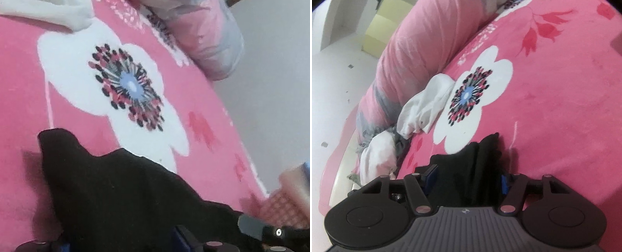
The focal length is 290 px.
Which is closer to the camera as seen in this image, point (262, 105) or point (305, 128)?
point (305, 128)

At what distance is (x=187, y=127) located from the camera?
0.43 meters

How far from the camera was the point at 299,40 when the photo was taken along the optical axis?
61.30 inches

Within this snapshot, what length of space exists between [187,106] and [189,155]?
15.4 centimetres

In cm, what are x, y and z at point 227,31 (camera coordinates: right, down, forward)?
(23.8, -30.9, 88.8)

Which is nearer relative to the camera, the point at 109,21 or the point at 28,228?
the point at 28,228

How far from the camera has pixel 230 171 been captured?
1.698ft

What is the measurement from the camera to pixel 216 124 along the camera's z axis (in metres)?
0.62

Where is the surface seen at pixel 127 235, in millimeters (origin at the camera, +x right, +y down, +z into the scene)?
(-14, 57, 145)

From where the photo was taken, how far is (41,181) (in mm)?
142

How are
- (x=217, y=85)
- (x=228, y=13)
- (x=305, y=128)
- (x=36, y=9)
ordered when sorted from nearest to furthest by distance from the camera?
(x=36, y=9) → (x=228, y=13) → (x=305, y=128) → (x=217, y=85)

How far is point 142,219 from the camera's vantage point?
0.16 metres

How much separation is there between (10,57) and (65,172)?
106 mm

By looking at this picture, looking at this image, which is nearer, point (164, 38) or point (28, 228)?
point (28, 228)

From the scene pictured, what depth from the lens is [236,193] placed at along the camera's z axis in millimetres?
475

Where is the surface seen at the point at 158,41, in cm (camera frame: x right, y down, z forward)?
(0.9, -18.1, 59.8)

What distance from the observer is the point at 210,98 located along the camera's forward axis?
0.76m

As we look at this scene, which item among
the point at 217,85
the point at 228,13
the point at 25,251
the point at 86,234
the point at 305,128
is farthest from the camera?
the point at 217,85

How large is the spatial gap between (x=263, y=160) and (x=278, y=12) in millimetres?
992

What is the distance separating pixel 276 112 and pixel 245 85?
0.875ft

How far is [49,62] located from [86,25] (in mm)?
105

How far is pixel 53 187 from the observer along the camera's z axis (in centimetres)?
12.6

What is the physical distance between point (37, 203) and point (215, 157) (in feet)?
1.25
